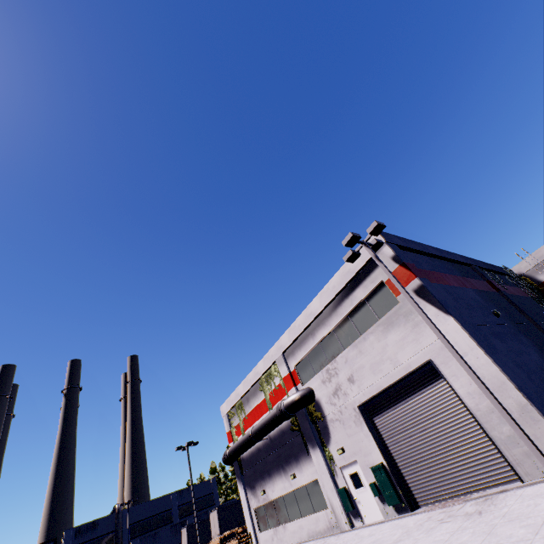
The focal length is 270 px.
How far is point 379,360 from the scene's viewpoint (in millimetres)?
13820

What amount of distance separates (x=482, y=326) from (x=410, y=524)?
28.0 ft

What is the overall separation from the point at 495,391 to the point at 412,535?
5.55m

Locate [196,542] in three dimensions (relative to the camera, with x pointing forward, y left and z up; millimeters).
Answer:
(36938, 10216, -36764)

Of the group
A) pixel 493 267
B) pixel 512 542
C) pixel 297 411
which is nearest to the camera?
pixel 512 542

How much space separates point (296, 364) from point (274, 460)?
750 cm

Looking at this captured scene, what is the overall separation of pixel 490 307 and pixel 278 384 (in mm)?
14386

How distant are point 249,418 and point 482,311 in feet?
62.0

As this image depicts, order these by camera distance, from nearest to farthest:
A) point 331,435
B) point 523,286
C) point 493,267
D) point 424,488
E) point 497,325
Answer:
point 424,488 → point 497,325 → point 331,435 → point 493,267 → point 523,286

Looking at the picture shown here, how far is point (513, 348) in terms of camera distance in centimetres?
1245

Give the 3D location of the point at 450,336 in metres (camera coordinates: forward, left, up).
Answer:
(11.10, -7.30, -2.62)

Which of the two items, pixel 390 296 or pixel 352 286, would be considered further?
pixel 352 286

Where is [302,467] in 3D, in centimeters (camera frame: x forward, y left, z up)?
(1758, -195, -1261)

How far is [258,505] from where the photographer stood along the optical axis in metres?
21.0

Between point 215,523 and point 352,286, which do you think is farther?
point 215,523

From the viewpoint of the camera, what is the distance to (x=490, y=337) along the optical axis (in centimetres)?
1200

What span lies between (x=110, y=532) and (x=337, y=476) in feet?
171

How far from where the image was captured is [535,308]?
20922 millimetres

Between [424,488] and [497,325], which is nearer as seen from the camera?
[424,488]

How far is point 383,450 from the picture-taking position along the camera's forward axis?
13.4 metres

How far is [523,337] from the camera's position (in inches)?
566

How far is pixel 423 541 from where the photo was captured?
25.7 feet

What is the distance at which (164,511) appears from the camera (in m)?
49.2
